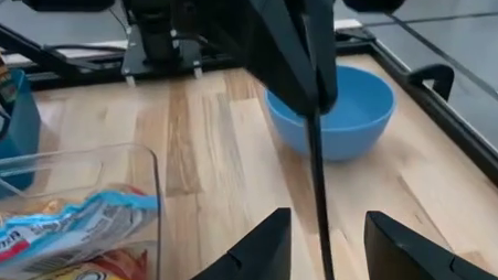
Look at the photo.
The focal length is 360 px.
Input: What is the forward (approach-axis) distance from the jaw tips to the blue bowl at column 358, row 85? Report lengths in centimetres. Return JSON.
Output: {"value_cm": 37.2}
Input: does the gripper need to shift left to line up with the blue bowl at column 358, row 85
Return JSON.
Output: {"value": false}
